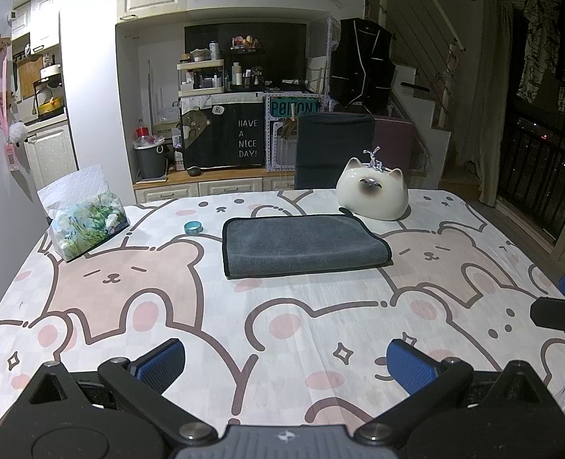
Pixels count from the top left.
depth gap pixel column 249, row 45 vs pixel column 362, row 266:
135 cm
pixel column 85, row 122 depth (from camera):
181 cm
pixel column 507, row 215/pixel column 342, row 47 farther from lens:
Pixel column 507, row 215
range to pixel column 524, row 330:
40 cm
depth to pixel column 303, row 81:
233 cm
pixel column 362, row 266–pixel column 85, row 122 distance:
221 cm
